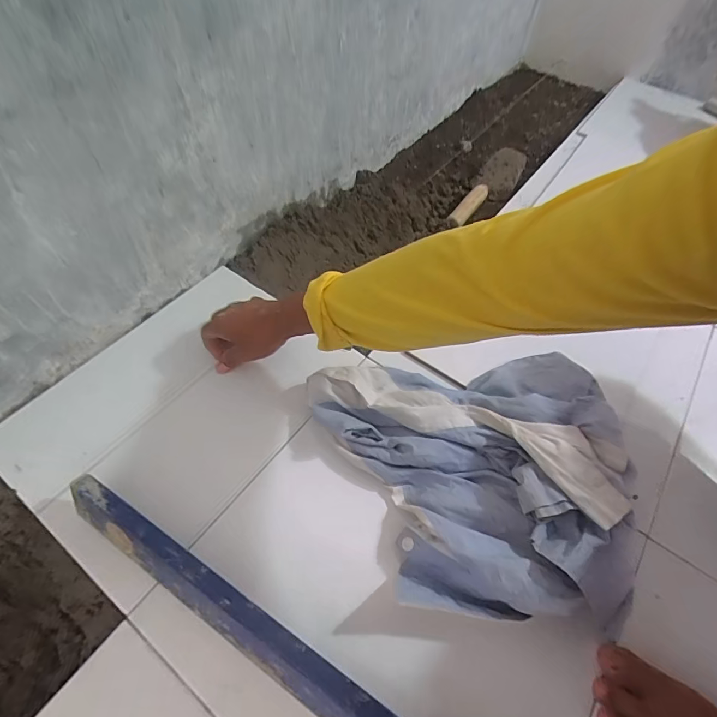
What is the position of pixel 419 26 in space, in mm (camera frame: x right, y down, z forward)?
(112, -614, 772)

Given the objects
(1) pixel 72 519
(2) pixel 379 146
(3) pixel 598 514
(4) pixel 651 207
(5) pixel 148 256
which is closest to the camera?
(4) pixel 651 207

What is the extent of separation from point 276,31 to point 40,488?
0.640m

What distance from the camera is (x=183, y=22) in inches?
17.99

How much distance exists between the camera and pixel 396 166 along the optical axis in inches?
37.41

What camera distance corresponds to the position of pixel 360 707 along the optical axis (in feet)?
1.066

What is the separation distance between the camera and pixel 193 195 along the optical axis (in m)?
0.582

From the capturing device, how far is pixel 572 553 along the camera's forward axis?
0.385 m

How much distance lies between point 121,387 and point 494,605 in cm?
50.1

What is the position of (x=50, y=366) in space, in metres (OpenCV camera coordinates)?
(-0.395, 0.010, 0.536)

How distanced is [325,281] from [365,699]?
37.3cm

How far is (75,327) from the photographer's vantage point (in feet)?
1.761

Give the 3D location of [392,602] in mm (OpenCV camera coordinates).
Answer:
(34, 250, 427)

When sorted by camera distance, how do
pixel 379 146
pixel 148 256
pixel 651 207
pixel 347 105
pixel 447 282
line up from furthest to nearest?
pixel 379 146 → pixel 347 105 → pixel 148 256 → pixel 447 282 → pixel 651 207

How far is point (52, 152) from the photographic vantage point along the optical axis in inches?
16.44

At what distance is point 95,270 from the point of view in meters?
0.521

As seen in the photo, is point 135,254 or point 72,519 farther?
point 135,254

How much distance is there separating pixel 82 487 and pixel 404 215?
2.217 feet

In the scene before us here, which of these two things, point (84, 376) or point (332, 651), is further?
point (84, 376)

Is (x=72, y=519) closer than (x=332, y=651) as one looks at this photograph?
No

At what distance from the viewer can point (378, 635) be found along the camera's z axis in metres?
0.413

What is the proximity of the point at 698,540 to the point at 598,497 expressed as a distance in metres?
0.222

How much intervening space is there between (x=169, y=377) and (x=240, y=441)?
12.9 cm
